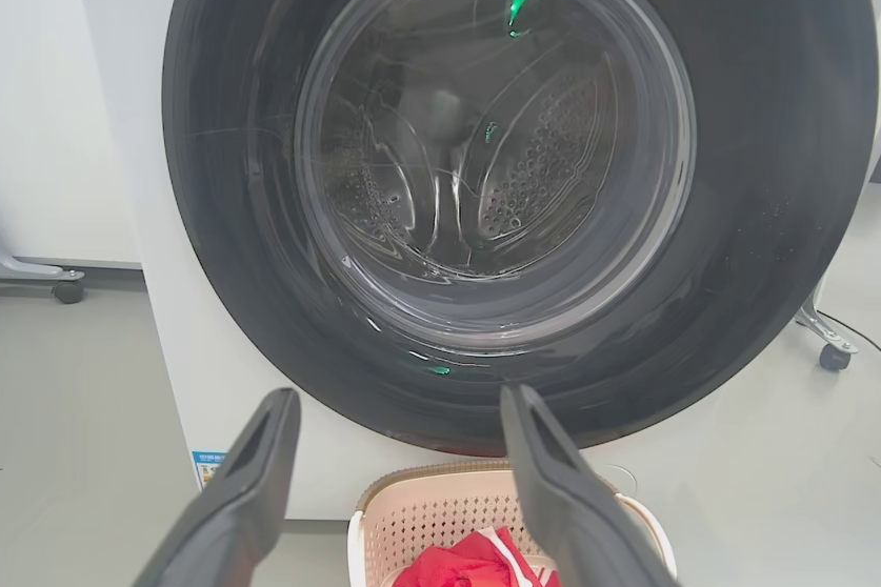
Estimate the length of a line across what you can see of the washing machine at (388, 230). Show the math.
Real size: about 49.8 cm
Opposite edges: (138, 230), (843, 230)
Size in pixels = 843 - 138 = 705 px
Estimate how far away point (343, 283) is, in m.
0.452
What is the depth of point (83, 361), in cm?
88.2
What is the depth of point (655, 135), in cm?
37.9
